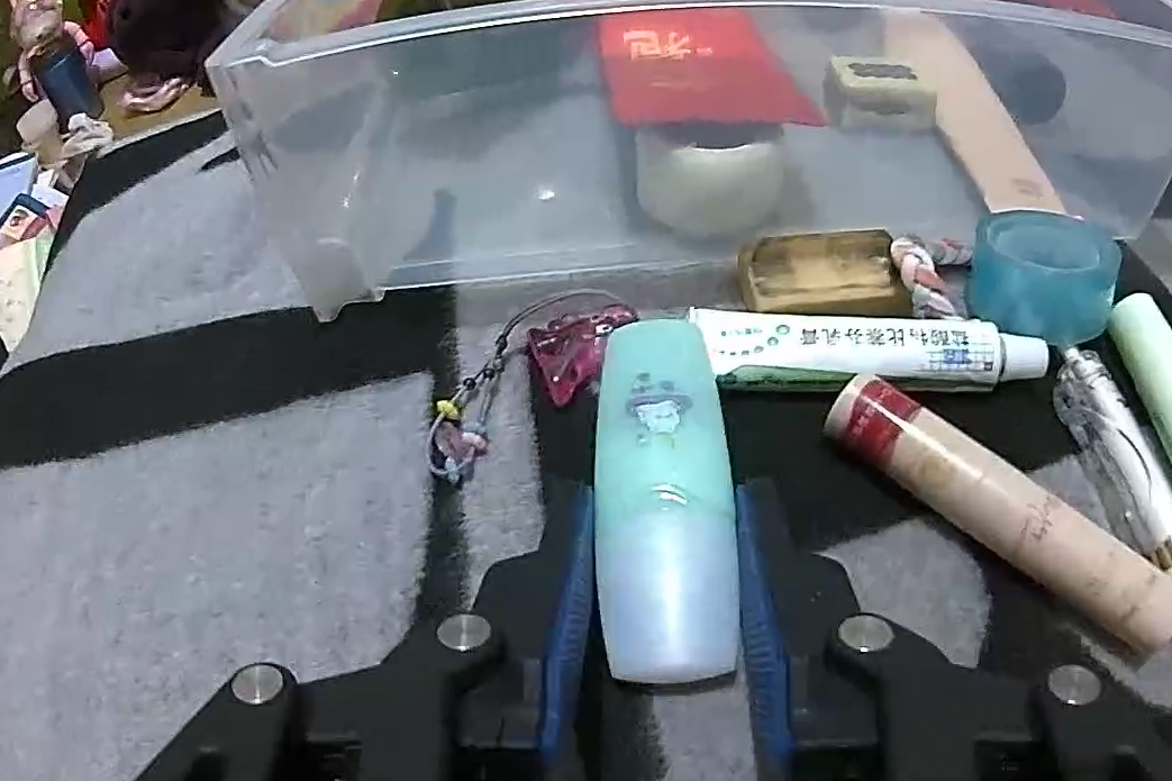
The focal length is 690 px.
**Question:** Is the bottle near x=669, y=503's width bigger than 0.05 m?
**Answer:** no

**Question:** As seen in the photo, which lies farther from the camera: the flat packet near x=702, y=71 or the small tin near x=815, y=270?
**Answer:** the small tin

**Question:** Who's farther from the camera here, the bottle near x=669, y=503 or the round jar near x=708, y=183?
**Answer:** the round jar

**Question:** Between the small block near x=879, y=93 and the stick tube near x=1006, y=509, which is nearer the lens?
**Answer:** the stick tube

